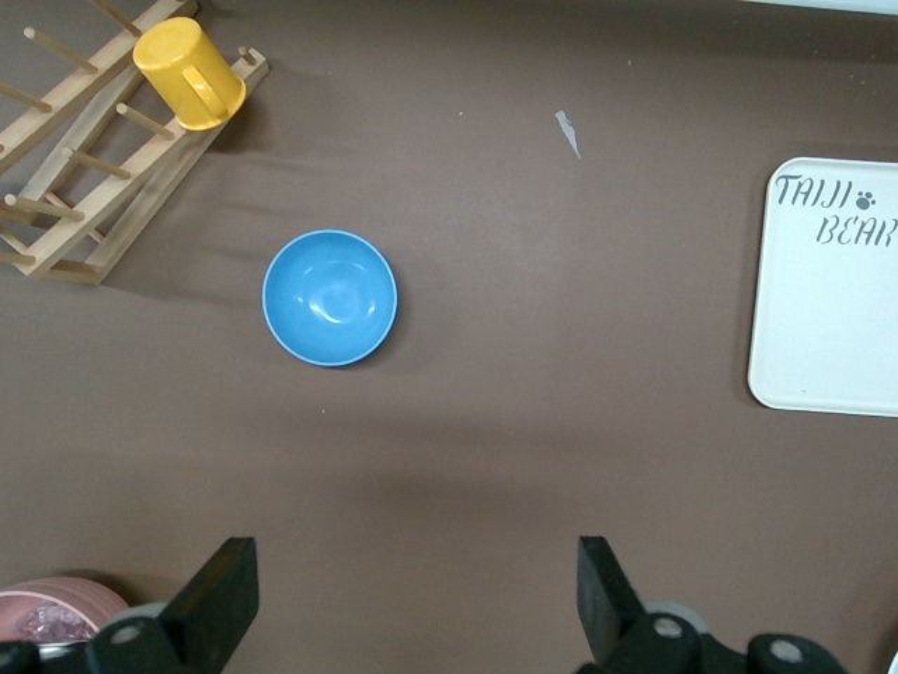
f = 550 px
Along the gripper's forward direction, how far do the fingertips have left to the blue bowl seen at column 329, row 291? Roughly 42.0 cm
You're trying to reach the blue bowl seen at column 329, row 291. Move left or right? Left
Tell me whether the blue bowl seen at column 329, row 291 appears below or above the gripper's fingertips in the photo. Above
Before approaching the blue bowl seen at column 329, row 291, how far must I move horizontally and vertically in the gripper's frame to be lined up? Left by 12.2 cm, then up by 8.0 cm
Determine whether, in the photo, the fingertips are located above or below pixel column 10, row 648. Above
